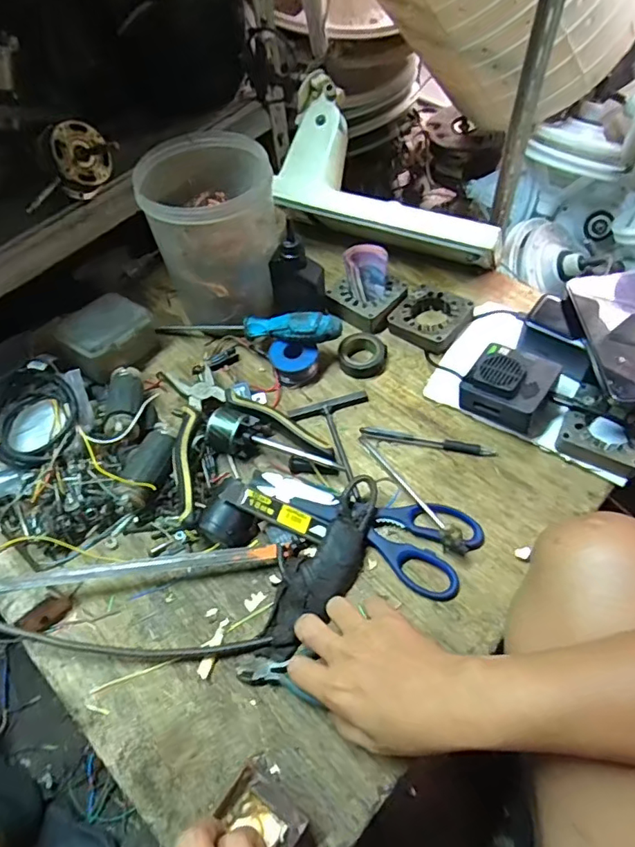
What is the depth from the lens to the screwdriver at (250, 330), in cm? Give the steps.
Opposite edges: (156, 328), (342, 327)
Physical size parallel to the image plane ~ 21.3 cm
Apparent size = sqrt((342 - 156)**2 + (328 - 327)**2) = 186 px
Focal length ~ 530 px
Depth = focal length * physical size / apparent size = 530 * 21.3 / 186 = 60.7 cm
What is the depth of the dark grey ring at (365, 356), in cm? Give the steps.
Opposite edges: (337, 356), (388, 356)
Physical size parallel to the image plane ~ 5.7 cm
Apparent size = 388 - 337 = 51 px
Depth = focal length * physical size / apparent size = 530 * 5.7 / 51 = 59.2 cm
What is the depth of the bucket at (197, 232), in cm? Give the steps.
Opposite edges: (208, 131), (208, 324)
Physical size parallel to the image plane ~ 21.9 cm
Apparent size = 324 - 131 = 193 px
Depth = focal length * physical size / apparent size = 530 * 21.9 / 193 = 60.1 cm
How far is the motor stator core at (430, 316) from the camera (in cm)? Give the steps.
Opposite edges: (402, 301), (461, 333)
Physical size parallel to the image plane ~ 7.9 cm
Apparent size = sqrt((461 - 402)**2 + (333 - 301)**2) = 67 px
Depth = focal length * physical size / apparent size = 530 * 7.9 / 67 = 62.5 cm
